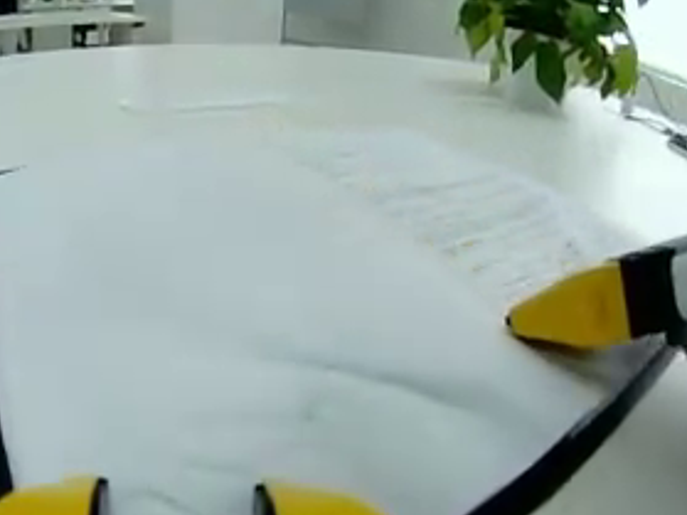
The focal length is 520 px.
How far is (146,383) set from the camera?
5.75 inches

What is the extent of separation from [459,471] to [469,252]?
0.132m

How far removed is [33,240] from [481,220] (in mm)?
234

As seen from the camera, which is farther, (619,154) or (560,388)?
(619,154)

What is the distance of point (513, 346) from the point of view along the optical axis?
0.189 m

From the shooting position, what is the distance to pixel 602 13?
2.428 ft

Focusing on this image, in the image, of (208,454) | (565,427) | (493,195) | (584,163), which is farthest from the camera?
(584,163)

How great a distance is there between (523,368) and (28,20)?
2.451m

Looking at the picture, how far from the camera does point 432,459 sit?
0.453 ft

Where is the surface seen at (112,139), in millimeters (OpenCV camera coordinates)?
(-174, -92, 361)

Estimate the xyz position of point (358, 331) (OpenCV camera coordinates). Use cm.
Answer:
(0.6, 2.6, 18.4)

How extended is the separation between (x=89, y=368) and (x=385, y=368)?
0.095 metres

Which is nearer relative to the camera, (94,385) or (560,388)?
(94,385)

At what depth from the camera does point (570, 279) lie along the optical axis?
175mm

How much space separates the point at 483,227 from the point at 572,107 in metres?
0.903

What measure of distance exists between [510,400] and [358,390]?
5.3 cm

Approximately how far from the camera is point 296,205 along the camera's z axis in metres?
0.270

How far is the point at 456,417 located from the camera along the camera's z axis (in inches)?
6.02

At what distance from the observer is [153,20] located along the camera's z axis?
258.3 cm

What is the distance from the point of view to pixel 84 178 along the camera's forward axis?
0.894ft

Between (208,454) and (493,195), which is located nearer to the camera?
(208,454)

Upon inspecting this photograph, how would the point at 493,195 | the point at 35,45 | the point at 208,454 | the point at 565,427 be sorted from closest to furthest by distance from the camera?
1. the point at 208,454
2. the point at 565,427
3. the point at 493,195
4. the point at 35,45

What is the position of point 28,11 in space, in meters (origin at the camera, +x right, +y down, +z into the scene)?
(-2.573, -2.183, 3.495)
